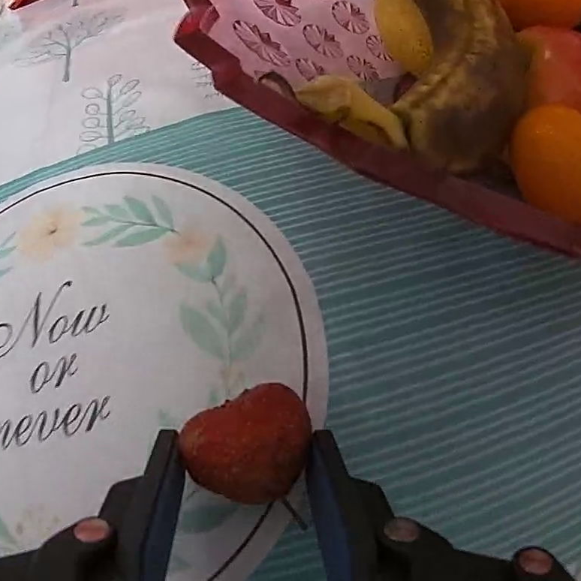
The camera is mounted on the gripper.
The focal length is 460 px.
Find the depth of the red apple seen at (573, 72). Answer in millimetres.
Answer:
about 111 mm
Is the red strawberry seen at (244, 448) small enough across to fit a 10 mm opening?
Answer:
no
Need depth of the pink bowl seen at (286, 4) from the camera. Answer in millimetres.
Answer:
about 182 mm
